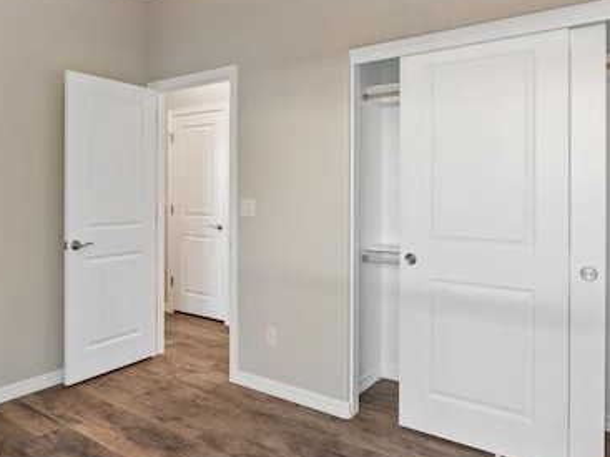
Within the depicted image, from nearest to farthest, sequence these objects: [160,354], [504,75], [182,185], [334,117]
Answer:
1. [504,75]
2. [334,117]
3. [160,354]
4. [182,185]

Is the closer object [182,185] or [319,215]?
[319,215]

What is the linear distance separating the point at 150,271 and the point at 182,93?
223 cm

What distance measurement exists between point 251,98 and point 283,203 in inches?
29.4

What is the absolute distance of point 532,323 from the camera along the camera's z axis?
8.16ft

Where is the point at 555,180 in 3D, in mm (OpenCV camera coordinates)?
(1127, -229, 2374)

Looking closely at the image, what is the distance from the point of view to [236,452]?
2.48 metres

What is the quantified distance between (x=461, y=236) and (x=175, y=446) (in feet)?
5.98

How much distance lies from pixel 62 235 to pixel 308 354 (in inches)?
72.5

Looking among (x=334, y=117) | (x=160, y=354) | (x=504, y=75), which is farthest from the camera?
(x=160, y=354)

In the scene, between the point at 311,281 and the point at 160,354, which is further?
the point at 160,354

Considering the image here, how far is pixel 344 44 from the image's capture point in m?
2.84

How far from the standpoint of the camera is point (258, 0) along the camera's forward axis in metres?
3.12

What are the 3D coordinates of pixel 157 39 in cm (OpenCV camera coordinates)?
(-118, -150, 363)

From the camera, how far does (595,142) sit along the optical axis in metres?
2.29

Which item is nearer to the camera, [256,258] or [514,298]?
[514,298]

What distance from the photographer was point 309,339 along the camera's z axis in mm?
3074

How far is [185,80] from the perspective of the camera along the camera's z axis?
3.50 m

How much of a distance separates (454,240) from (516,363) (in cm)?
64

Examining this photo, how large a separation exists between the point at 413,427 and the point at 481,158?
1.49m

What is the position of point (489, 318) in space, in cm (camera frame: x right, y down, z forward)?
(90, 44, 259)

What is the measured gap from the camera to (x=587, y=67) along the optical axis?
7.52 ft

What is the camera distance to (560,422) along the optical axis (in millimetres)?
2453
